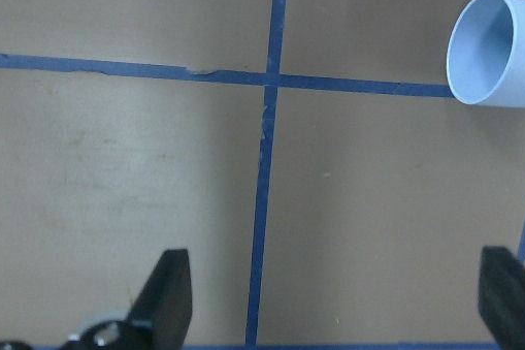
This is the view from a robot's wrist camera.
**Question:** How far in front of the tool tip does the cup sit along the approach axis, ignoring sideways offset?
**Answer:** around 164mm

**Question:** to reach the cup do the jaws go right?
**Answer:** yep

